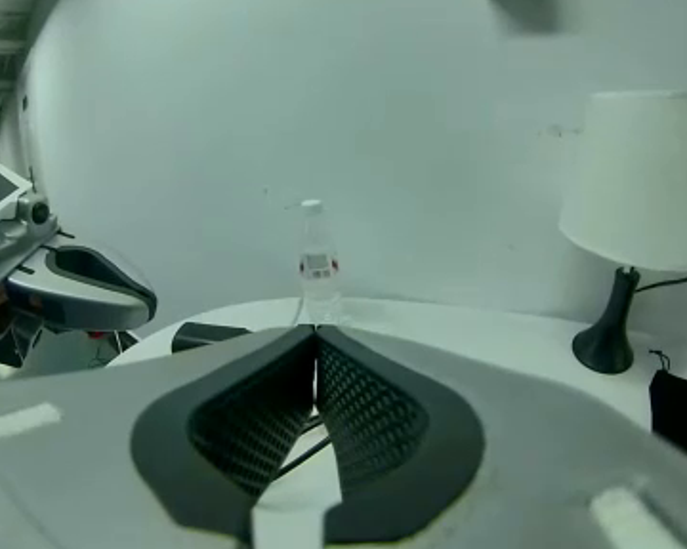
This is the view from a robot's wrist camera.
[INFO] deeper object, pixel column 155, row 117 vs pixel column 550, row 159: pixel column 155, row 117
[INFO] front-most of pixel column 126, row 75, pixel column 548, row 368: pixel column 548, row 368
[INFO] which nearer pixel column 58, row 145 vs pixel column 250, row 275: pixel column 250, row 275
[INFO] pixel column 382, row 164 camera distance (meters): 0.475
